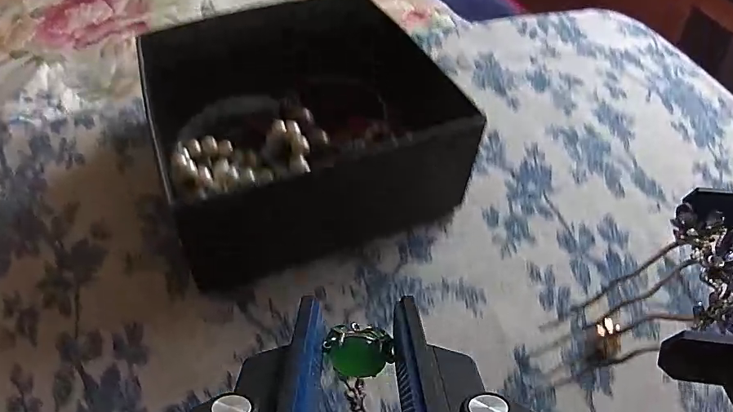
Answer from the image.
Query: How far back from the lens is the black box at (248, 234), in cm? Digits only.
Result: 18.2
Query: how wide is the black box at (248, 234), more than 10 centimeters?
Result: yes
